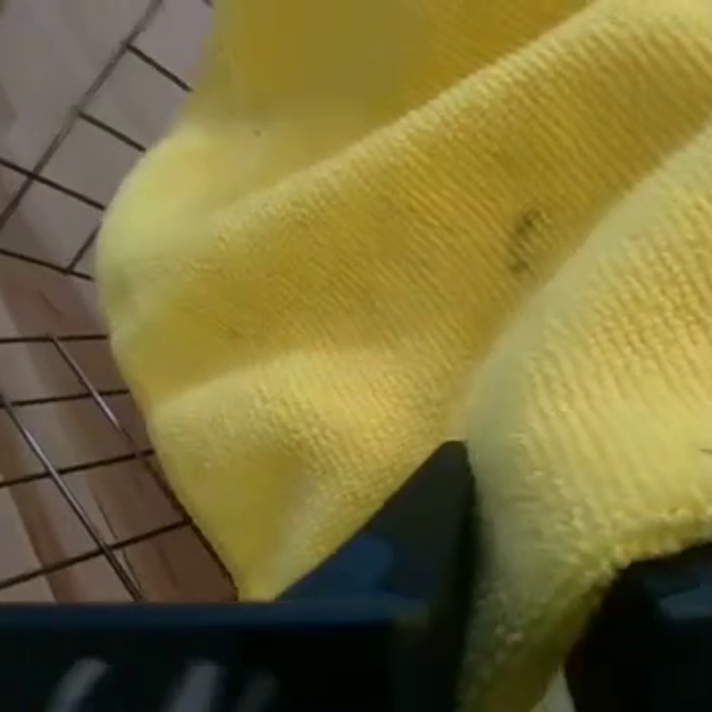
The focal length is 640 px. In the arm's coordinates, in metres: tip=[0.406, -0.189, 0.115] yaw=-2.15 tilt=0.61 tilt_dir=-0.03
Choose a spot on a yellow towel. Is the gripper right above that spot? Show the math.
Yellow towel: pixel (542, 467)
Where the gripper would land: (592, 462)
Offset right in the image: about 0.013 m (measured parallel to the ground, though from here the point appears left of the landing spot)
Offset up in the image: about 0.000 m
Image right, in the arm's axes = (cos(yaw), sin(yaw)) = (cos(-2.15), sin(-2.15)) = (-0.547, -0.837)
Image up, in the arm's axes = (-sin(yaw), cos(yaw)) = (0.837, -0.547)
Move = offset right * image right + offset up * image up = 0.013 * (-0.547, -0.837) + 0.000 * (0.837, -0.547) = (-0.007, -0.011) m
Goal = tip + move = (0.406, -0.189) + (-0.007, -0.011) = (0.399, -0.200) m
Length of the move = sqrt((-0.007)^2 + (-0.011)^2) = 0.013 m
Lined up (within 0.02 m)? 0.013 < 0.02, so yes
